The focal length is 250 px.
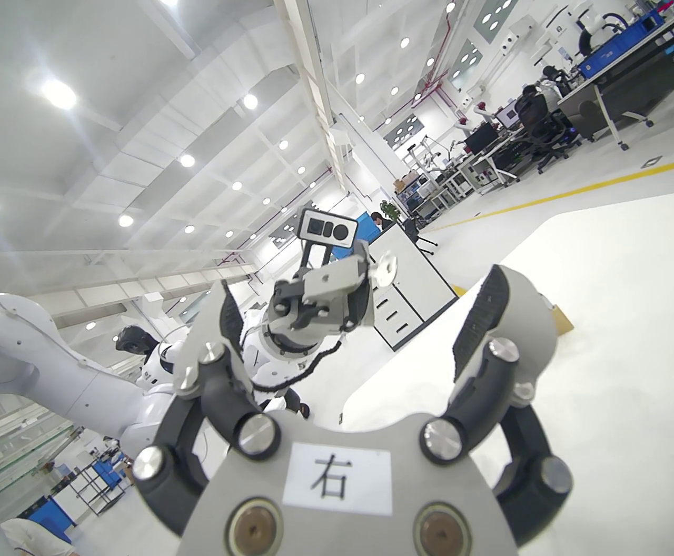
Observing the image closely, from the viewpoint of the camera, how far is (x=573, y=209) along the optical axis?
1884 mm

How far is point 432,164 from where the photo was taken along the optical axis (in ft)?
18.43

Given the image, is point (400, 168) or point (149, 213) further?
point (400, 168)

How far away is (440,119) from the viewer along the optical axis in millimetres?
5914

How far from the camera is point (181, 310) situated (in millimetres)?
5481

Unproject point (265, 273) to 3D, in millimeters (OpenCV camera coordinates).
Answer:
(-1668, 230, 5862)

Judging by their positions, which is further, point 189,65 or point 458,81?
point 458,81

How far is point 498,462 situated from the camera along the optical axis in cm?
20.2

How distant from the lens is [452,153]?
5.51 metres

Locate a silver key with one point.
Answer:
(384, 268)

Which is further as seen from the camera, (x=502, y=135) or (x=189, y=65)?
(x=502, y=135)

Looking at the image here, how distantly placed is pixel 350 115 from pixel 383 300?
4558 millimetres

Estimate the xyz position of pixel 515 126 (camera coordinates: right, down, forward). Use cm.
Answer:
(277.4, -213.1, 370.4)

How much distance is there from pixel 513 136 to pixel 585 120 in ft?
3.38

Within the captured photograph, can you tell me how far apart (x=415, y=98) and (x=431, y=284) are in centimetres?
585.5

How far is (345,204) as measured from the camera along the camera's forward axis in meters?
6.22

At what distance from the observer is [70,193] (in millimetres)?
2769

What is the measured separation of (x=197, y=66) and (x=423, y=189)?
462.5cm
